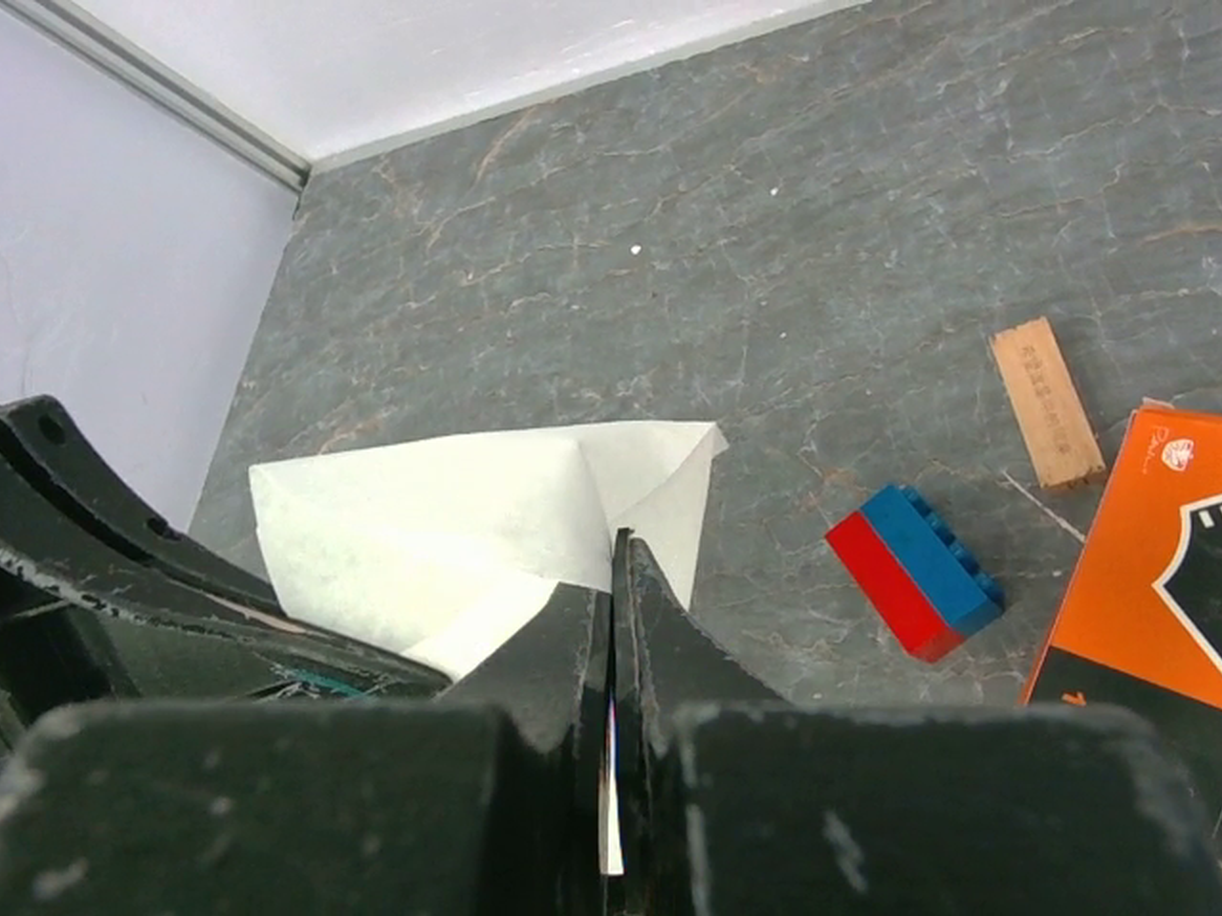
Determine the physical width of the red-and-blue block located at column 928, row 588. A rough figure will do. Around 4 centimeters across.
